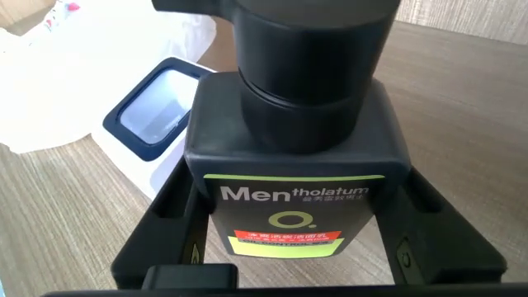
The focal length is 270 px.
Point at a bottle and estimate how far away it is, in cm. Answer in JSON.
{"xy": [295, 153], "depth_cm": 7.9}
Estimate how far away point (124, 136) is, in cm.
22.5
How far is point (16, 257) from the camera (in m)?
0.237
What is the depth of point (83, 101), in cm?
25.8
